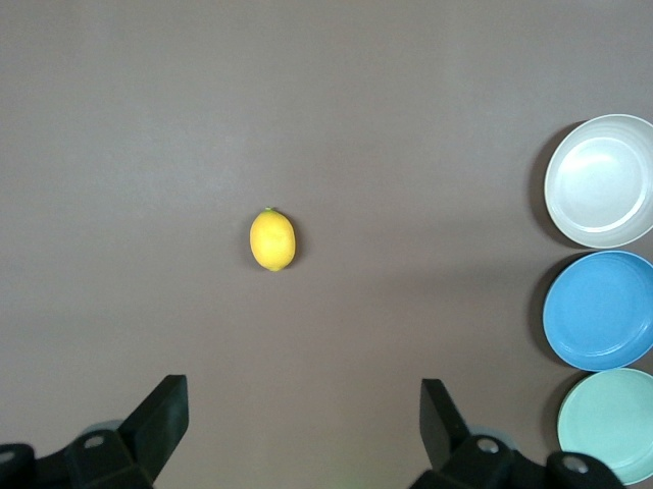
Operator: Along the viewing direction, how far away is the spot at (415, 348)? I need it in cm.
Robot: About 61.1 cm.
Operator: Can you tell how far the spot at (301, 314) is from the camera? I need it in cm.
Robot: I'd estimate 59.9 cm.
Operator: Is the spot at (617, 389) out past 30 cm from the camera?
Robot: Yes
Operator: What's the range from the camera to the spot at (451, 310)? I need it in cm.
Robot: Around 60.3 cm.
